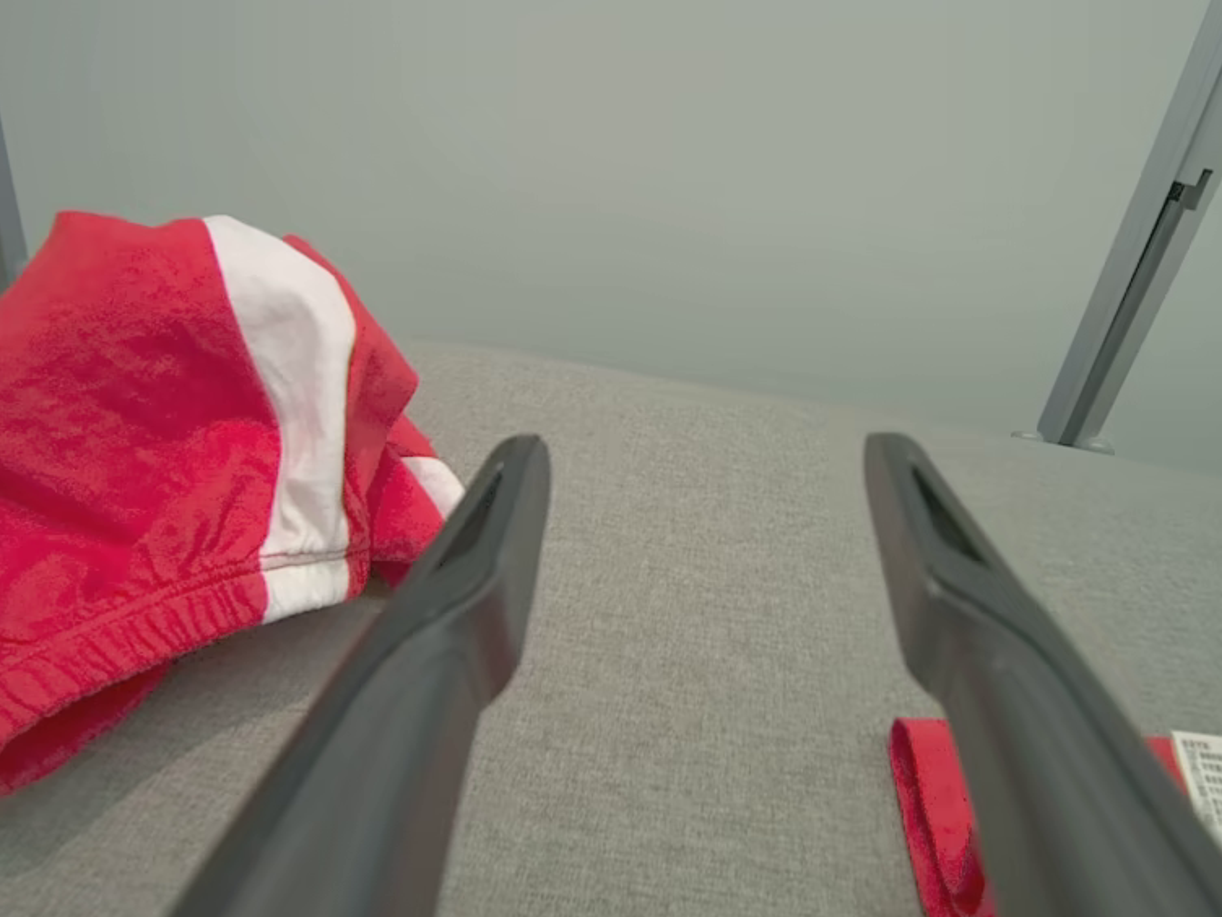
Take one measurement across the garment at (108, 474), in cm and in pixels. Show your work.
Physical span ≈ 10.4 cm
Endpoints: (7, 291), (202, 644)
Span in pixels = sqrt((202 - 7)^2 + (644 - 291)^2) = 403 px
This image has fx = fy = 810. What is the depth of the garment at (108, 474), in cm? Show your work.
Depth = focal length * physical span / span in pixels = 810 * 10.4 / 403 = 20.9 cm
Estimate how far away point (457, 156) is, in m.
0.646
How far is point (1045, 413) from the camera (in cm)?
75.8
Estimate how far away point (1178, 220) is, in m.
0.682
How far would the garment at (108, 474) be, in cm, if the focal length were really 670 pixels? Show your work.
Depth = focal length * physical span / span in pixels = 670 * 10.4 / 403 = 17.3 cm
